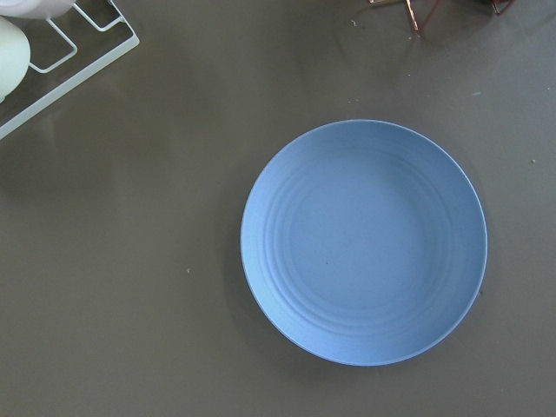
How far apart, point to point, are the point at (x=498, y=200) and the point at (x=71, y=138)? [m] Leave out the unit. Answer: 0.431
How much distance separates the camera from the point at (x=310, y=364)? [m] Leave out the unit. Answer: 0.381
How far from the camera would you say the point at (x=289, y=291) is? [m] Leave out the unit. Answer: 0.382
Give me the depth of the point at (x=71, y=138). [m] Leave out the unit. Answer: 0.406
